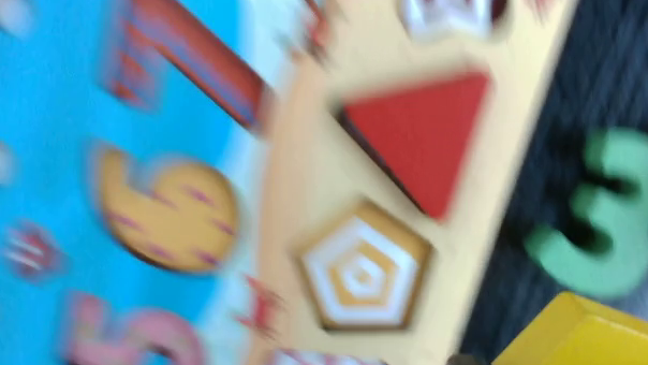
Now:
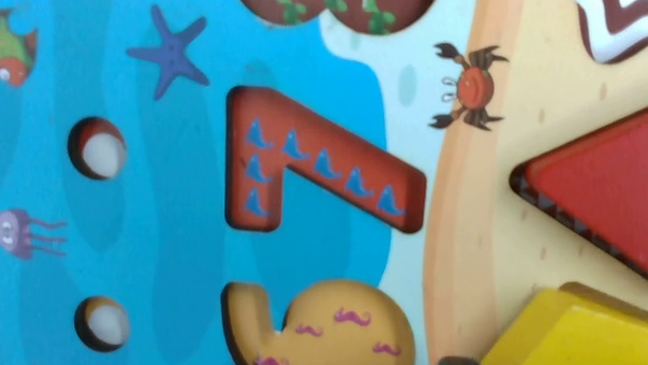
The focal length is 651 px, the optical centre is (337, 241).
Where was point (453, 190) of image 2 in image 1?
[294, 110]
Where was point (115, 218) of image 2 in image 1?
[17, 75]
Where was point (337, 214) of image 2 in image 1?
[202, 110]
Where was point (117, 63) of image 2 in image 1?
out of view
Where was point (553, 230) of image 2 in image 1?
[359, 155]
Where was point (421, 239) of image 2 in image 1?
[263, 143]
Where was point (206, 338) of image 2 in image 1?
[77, 190]
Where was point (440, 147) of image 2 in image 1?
[290, 75]
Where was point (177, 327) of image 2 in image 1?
[54, 177]
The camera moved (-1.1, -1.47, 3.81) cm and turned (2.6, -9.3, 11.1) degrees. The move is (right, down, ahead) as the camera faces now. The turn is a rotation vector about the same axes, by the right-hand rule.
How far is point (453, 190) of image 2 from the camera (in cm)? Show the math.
In image 1: (294, 110)
Lens distortion: small
Without the rotation = (294, 110) rotated by (-2.6, 9.3, -11.1) degrees = (378, 141)
Disparity in x = 378 - 453 = -75 px
Pixels from centre = 378 - 337 = 41 px
Depth = (focal length × move right - pixels from centre × move ahead) / disparity = (651 × (-1.1) - 41 × 3.81) / (-75) = (-716.1 - 156.21) / (-75) = -872.31 / (-75) = 11.6 cm
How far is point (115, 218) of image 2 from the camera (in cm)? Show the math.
In image 1: (17, 75)
Lens distortion: small
Without the rotation = (17, 75) rotated by (-2.6, 9.3, -11.1) degrees = (120, 166)
Disparity in y = 166 - 218 = -52 px
Pixels from centre = 166 - 241 = -75 px
Depth = (focal length × move down - pixels from centre × move ahead) / disparity = (651 × (-1.47) - (-75) × 3.81) / (-52) = (-956.97 - (-285.75)) / (-52) = -671.22 / (-52) = 12.9 cm
